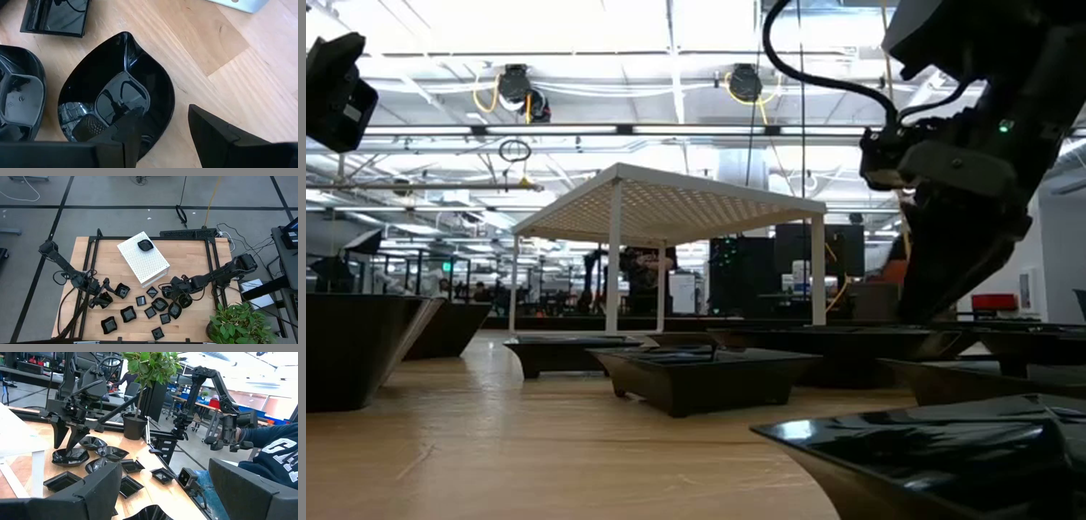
Is the leaf-shaped plate seen at 116,112 left or right of the gripper, and by how much?

From here, 3.8 centimetres to the left.

From the fingertips, how far forward (along the gripper axis) is the leaf-shaped plate seen at 116,112?

That'd be 1.1 centimetres.

